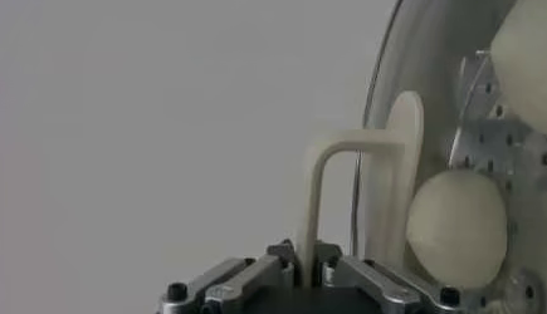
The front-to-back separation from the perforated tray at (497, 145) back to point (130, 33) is 18.8cm.
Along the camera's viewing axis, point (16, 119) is 44.9cm out.
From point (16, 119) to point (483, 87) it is 45.2cm.
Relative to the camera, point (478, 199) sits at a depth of 22.3cm.
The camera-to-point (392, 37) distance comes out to 24.5cm.
